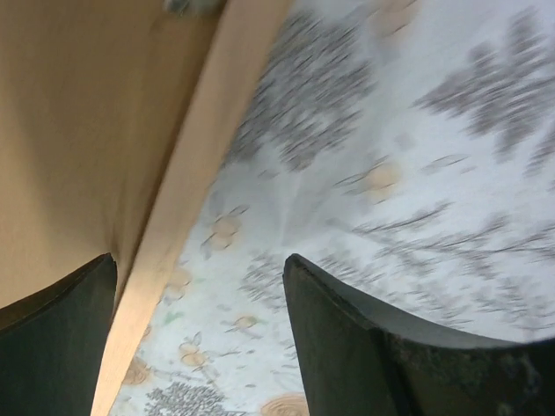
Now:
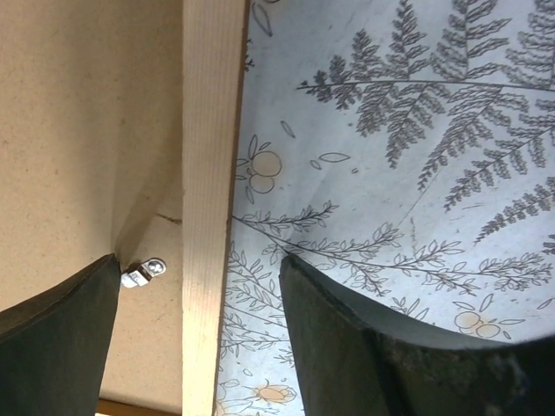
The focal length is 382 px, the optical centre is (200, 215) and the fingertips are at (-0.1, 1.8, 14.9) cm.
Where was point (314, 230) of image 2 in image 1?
[427, 229]
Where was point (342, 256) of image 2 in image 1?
[454, 247]
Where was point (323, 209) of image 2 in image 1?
[435, 208]
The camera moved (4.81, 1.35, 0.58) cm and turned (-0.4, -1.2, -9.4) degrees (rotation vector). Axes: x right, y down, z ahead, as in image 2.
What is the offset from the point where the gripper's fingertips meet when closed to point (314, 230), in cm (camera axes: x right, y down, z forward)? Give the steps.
Match in image 1: (427, 229)
Lens distortion: small
Corrected for the turn = (427, 229) rotated by (0.4, 1.2, 9.4) degrees = (433, 264)
Disparity in x = 433 − 314 = 119 px
Pixels from centre = 433 − 200 = 233 px
Depth = (focal length × move right − pixels from centre × move ahead) / disparity = (382 × 4.81 − 233 × 0.58) / 119 = (1837.42 − 135.14) / 119 = 1702.28 / 119 = 14.3 cm
Right of the camera = (x − centre x) × depth / focal length = (314 − 200) × 14.3 / 382 = 4.3 cm
Down from the camera = (y − centre y) × depth / focal length = (230 − 215) × 14.3 / 382 = 0.6 cm
Offset = (right, down, depth) − fingertips = (4.3, 0.6, 14.3) − (-0.1, 1.8, 14.9) = (4.4, -1.2, -0.6) cm
Between the fingers? maybe
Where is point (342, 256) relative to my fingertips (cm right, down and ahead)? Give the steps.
Match in image 1: (454, 247)
Lens distortion: small
Corrected for the turn = (454, 247) rotated by (0.4, 1.2, 9.4) degrees = (457, 287)
Disparity in x = 457 − 342 = 115 px
Pixels from centre = 457 − 200 = 257 px
Depth = (focal length × move right − pixels from centre × move ahead) / disparity = (382 × 4.81 − 257 × 0.58) / 115 = (1837.42 − 149.06) / 115 = 1688.36 / 115 = 14.7 cm
Right of the camera = (x − centre x) × depth / focal length = (342 − 200) × 14.7 / 382 = 5.5 cm
Down from the camera = (y − centre y) × depth / focal length = (256 − 215) × 14.7 / 382 = 1.6 cm
Offset = (right, down, depth) − fingertips = (5.5, 1.6, 14.7) − (-0.1, 1.8, 14.9) = (5.6, -0.2, -0.2) cm
Between the fingers? no
